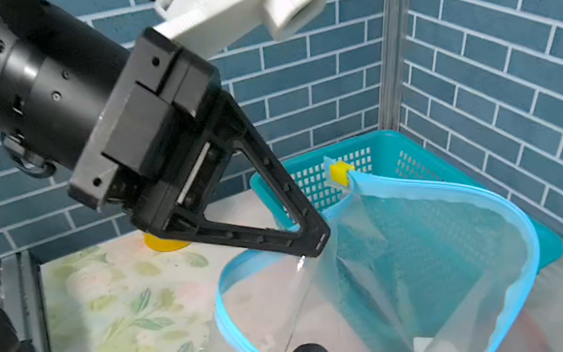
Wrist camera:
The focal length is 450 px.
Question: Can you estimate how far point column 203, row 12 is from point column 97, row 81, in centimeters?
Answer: Roughly 5.3 cm

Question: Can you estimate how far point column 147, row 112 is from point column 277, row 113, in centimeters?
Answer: Roughly 71.6 cm

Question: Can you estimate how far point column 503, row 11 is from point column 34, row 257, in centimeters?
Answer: Roughly 82.5 cm

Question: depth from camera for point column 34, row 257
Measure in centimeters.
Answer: Roughly 75.7 cm

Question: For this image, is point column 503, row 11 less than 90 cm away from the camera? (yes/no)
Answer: Yes

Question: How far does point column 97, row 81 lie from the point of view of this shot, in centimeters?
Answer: Roughly 18.5 cm

